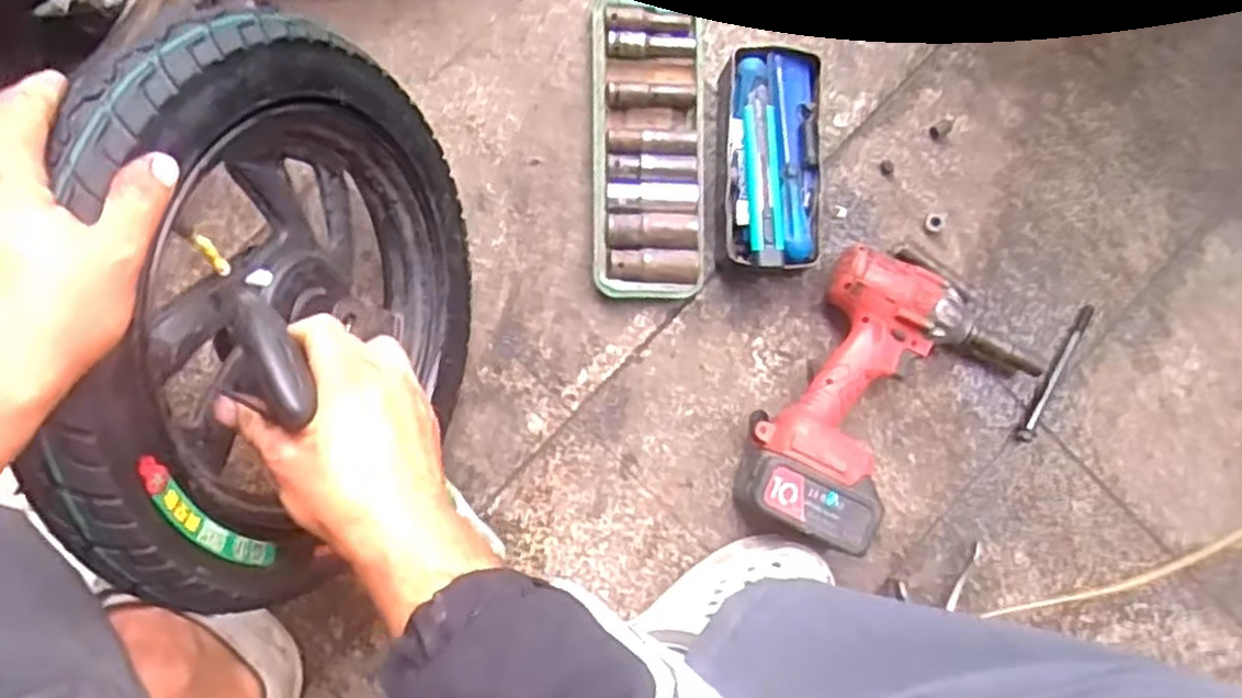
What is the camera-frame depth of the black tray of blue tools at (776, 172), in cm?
75.0
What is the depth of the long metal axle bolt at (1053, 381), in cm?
78.3
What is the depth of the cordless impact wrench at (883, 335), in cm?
72.6
